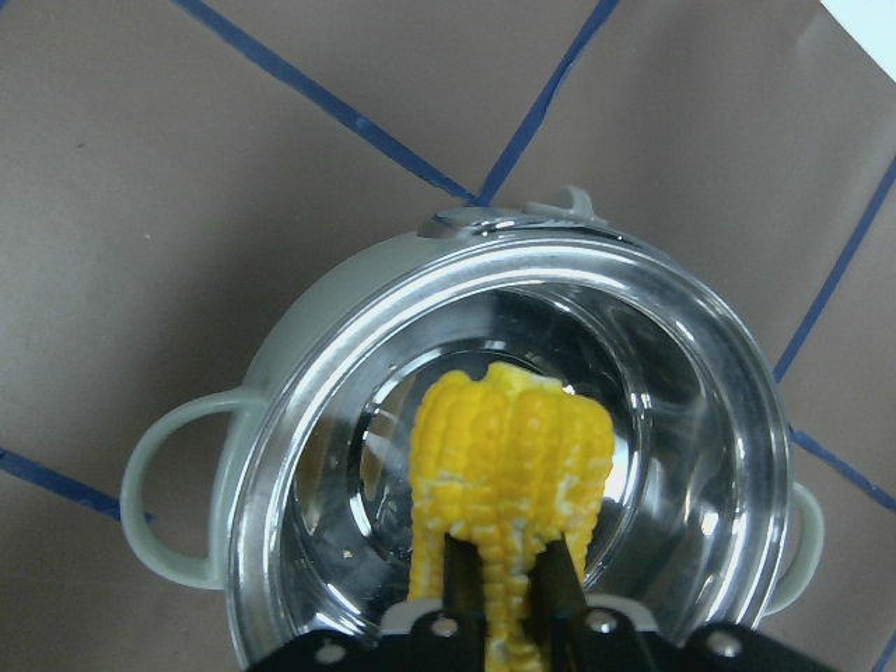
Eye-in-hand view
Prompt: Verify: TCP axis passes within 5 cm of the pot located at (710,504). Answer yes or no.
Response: no

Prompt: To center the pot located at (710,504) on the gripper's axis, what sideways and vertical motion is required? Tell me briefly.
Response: Shift 4.4 in right and 1.5 in down.

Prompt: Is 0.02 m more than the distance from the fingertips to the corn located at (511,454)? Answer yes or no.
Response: no

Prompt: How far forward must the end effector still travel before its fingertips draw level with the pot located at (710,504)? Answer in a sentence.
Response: The forward offset of the pot located at (710,504) from the gripper's fingertips along the tool axis is 5.9 in.

